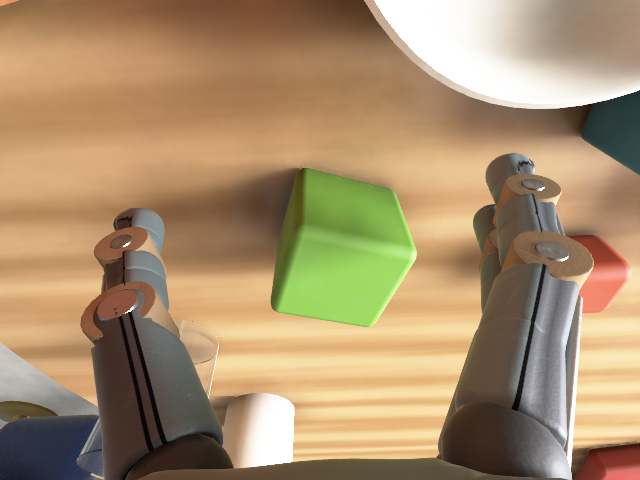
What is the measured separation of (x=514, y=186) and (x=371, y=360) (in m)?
0.24

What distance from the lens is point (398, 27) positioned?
0.09m

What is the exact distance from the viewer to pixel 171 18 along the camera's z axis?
132 millimetres

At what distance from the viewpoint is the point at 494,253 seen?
0.10 meters

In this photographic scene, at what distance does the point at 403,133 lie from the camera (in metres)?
0.16

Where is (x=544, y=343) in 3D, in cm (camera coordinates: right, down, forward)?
(3.7, 1.7, 5.5)

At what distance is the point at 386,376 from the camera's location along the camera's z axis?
311 mm

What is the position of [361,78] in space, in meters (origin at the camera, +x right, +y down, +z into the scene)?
(0.018, -0.072, 0.147)

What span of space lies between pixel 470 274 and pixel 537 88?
145 millimetres

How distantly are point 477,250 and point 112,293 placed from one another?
0.20 m

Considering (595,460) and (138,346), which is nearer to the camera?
(138,346)

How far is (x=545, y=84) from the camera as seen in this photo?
0.11m

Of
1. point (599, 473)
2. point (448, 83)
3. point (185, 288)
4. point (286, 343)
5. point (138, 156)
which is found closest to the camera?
point (448, 83)

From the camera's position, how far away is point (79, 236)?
201 mm

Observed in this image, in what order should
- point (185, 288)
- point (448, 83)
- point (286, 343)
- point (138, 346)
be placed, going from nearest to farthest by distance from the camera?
1. point (138, 346)
2. point (448, 83)
3. point (185, 288)
4. point (286, 343)

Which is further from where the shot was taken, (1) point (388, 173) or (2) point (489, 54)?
(1) point (388, 173)

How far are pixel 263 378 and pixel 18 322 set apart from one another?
0.20 m

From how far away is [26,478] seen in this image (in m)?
1.49

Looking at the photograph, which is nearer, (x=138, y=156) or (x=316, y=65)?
(x=316, y=65)

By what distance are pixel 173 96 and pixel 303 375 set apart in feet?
0.83

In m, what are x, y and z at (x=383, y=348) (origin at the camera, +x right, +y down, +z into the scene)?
(0.054, 0.092, 0.281)

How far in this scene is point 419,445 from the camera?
420 millimetres

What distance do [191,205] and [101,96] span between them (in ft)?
0.21
